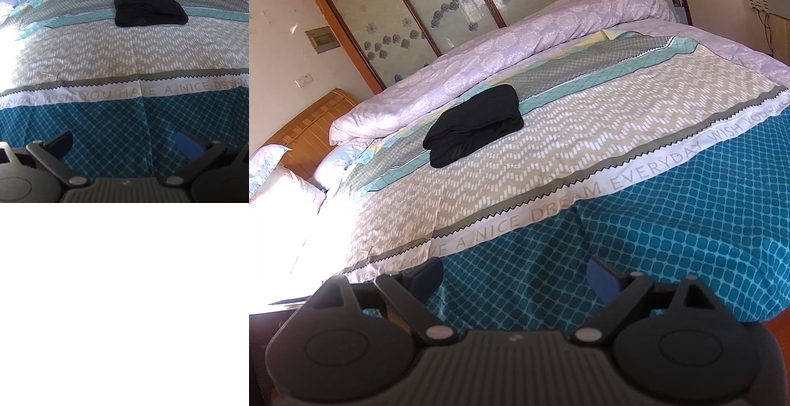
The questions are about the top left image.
Report the point-to-point distance between the folded black pants @ 149,7 and the bedspread @ 113,136. Answer in a sentence.
Answer:
distance from the folded black pants @ 149,7 to the bedspread @ 113,136 is roughly 40.8 centimetres
What's the camera depth reading for the point at 138,180? Answer in a sentence.
Answer:
Measured from the camera, the point at 138,180 is 6.3 centimetres away.
Depth of the bedspread @ 113,136 from the viewer? Answer in a sentence.
Answer:
In camera coordinates, the bedspread @ 113,136 has a depth of 27.6 centimetres.
What is the depth value of the folded black pants @ 149,7? Answer in a sentence.
Answer:
The estimated depth of the folded black pants @ 149,7 from the camera is 45.6 centimetres.
Which of these two is further from the camera: the point at 158,109, the point at 154,175? Answer in a sentence.
Answer:
From the camera's viewpoint, the farther of the point at 158,109 and the point at 154,175 is the point at 158,109.
is the point at 44,104 closer than 19 centimetres to the camera
(Y/N)
Answer:
N
How far is the point at 91,176 from where the picture was taken? Answer in a sentence.
Answer:
In this image, the depth of the point at 91,176 is roughly 23.4 centimetres.
From where this photo was taken, how far away is the point at 2,112? Answer in a sentence.
Answer:
The depth at the point at 2,112 is 32.2 centimetres.
